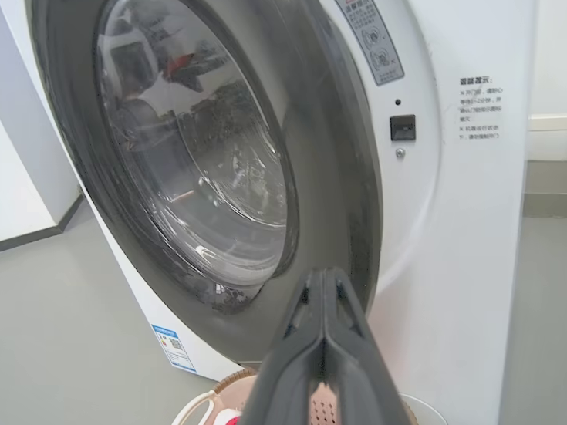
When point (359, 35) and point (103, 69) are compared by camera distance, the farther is point (103, 69).
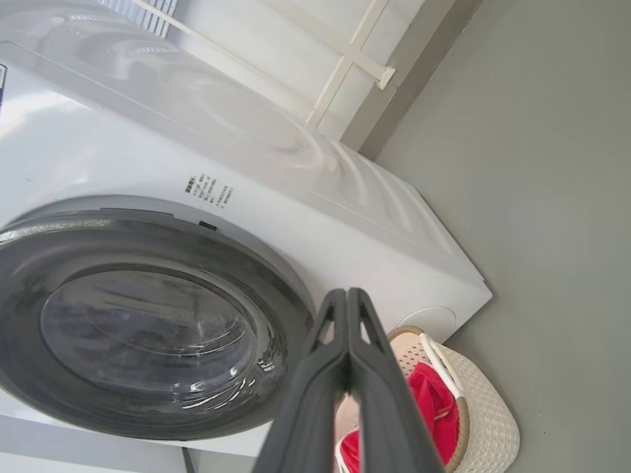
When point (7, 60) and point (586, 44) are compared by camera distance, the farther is point (586, 44).
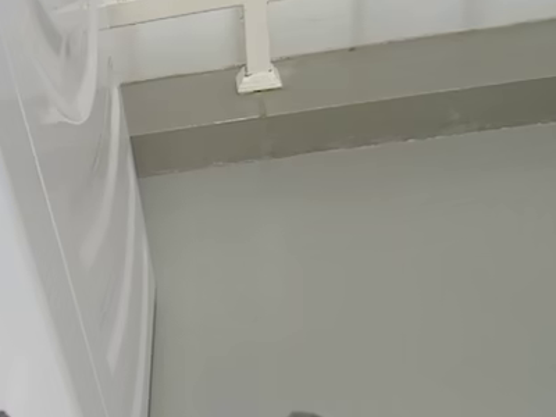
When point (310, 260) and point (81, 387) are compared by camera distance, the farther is point (310, 260).
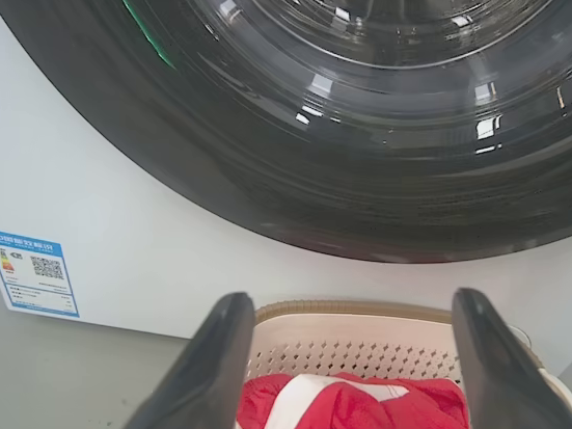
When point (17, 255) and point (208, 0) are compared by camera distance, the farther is point (17, 255).
